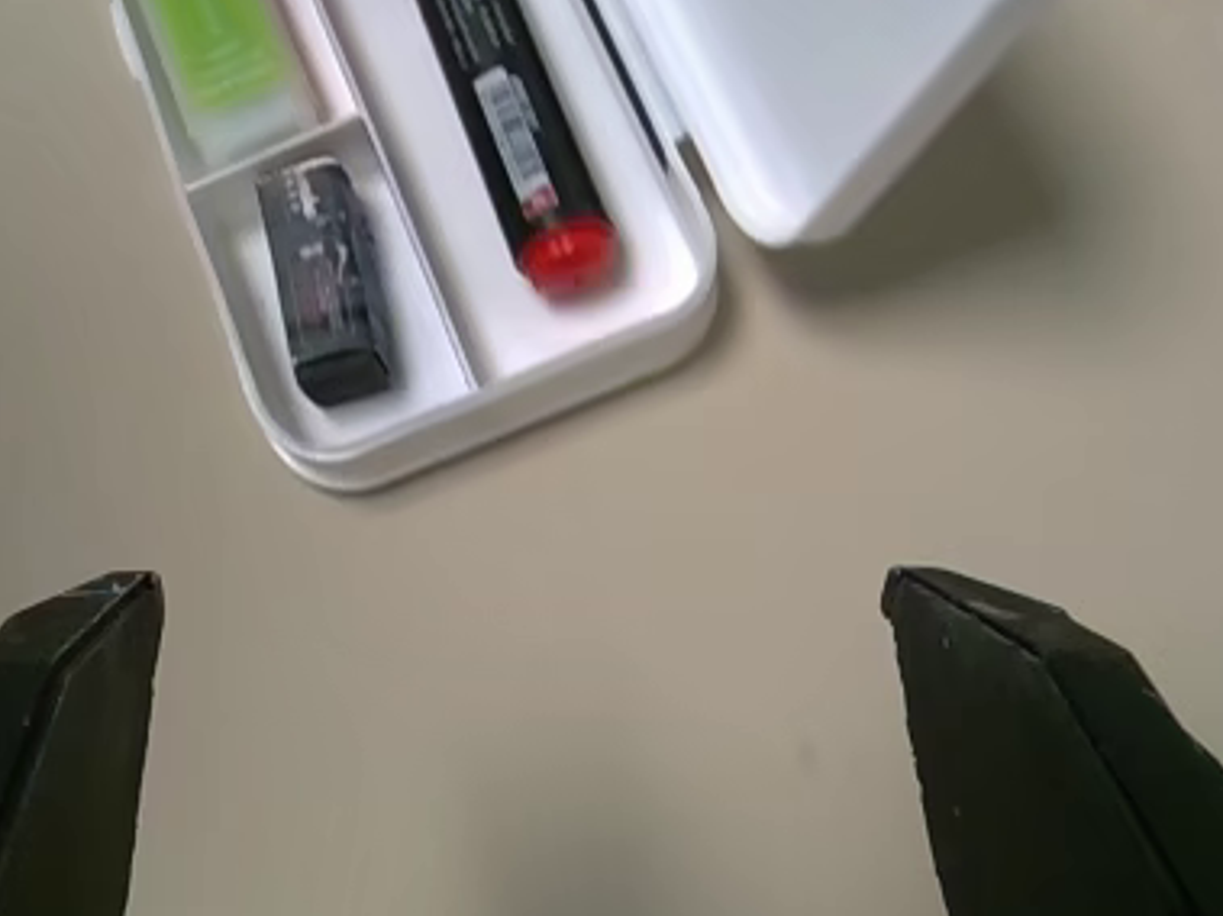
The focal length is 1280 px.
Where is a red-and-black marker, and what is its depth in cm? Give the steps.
Position in the image: (543, 188)
Edge pixels: (436, 45), (522, 9)
Size in pixels = sqrt((522 - 436)**2 + (45 - 9)**2) = 93 px
Physical size ~ 1.7 cm
Depth = focal length * physical size / size in pixels = 1280 * 1.7 / 93 = 23.4 cm
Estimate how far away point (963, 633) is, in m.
0.11
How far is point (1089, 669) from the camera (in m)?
0.09
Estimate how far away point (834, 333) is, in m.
0.22
